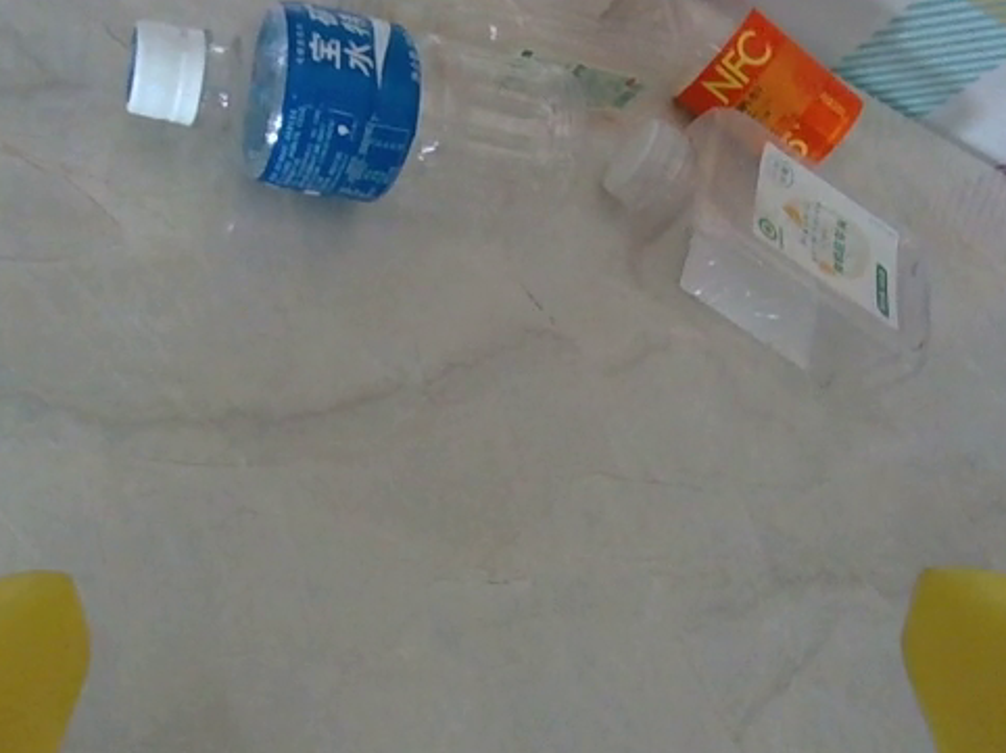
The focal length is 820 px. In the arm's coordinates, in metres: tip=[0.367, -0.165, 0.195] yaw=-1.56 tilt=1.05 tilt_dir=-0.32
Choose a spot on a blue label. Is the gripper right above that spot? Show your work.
Blue label: at (347, 119)
Spot straight below the gripper: (177, 701)
Error right in the picture ≈ 0.012 m
Error up in the picture ≈ 0.167 m
Picture right, in the arm's axes = (cos(yaw), sin(yaw)) = (cos(-1.56), sin(-1.56)) = (0.011, -1.000)
Picture up, in the arm's axes = (-sin(yaw), cos(yaw)) = (1.000, 0.011)
Move = error right · picture right + error up · picture up = 0.012 · (0.011, -1.000) + 0.167 · (1.000, 0.011) = (0.167, -0.010) m
Target = tip + move = (0.367, -0.165) + (0.167, -0.010) = (0.534, -0.175) m
Length of the move = √(0.167² + (-0.010)²) = 0.167 m
Lined up (within 0.02 m)? 0.167 ≥ 0.02, so no
